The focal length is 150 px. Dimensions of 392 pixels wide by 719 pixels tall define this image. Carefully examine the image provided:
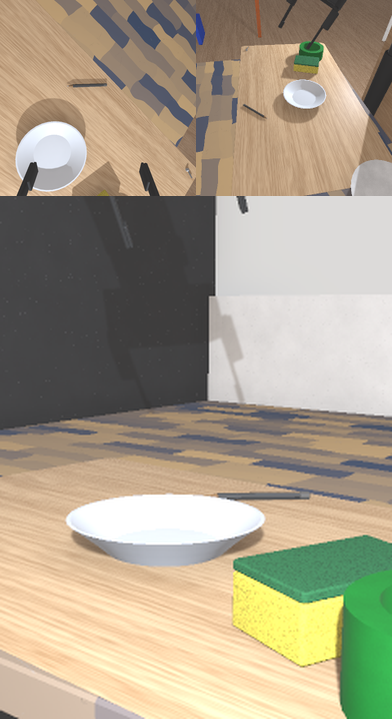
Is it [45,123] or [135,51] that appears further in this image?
[135,51]

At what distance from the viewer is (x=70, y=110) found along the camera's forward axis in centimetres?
35.8

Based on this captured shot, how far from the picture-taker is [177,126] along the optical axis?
1.525ft

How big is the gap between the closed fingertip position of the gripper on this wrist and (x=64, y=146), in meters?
0.235

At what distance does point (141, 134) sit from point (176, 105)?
0.469 feet

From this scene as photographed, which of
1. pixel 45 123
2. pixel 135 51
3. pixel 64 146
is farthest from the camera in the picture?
pixel 135 51

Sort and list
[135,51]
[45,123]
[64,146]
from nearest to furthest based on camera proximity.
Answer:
[45,123] < [64,146] < [135,51]

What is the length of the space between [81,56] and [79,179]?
0.291m

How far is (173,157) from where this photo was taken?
456 millimetres

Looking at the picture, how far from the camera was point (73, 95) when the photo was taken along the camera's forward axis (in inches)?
14.22

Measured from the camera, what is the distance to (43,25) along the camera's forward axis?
0.342 meters

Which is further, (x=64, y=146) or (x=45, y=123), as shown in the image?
(x=64, y=146)

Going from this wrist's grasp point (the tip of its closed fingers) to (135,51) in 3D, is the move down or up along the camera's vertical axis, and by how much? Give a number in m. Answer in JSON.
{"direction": "up", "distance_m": 0.183}

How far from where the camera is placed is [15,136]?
12.50 inches

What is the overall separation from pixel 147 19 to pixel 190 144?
1.651m

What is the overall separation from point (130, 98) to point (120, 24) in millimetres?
195

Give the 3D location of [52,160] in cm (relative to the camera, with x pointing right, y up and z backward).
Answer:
(-10.1, -13.7, -33.8)

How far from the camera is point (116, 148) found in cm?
39.5

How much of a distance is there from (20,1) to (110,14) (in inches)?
8.41

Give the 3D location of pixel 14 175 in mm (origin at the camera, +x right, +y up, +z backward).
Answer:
(-174, -160, -315)

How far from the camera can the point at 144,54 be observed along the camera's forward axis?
432 millimetres

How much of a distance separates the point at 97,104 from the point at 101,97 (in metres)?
0.018

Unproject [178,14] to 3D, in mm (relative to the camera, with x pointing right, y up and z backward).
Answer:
(241, 251, -476)

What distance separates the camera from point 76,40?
36.8 cm

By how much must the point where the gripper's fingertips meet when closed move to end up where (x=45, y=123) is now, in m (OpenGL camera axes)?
(-0.102, 0.005, -0.187)
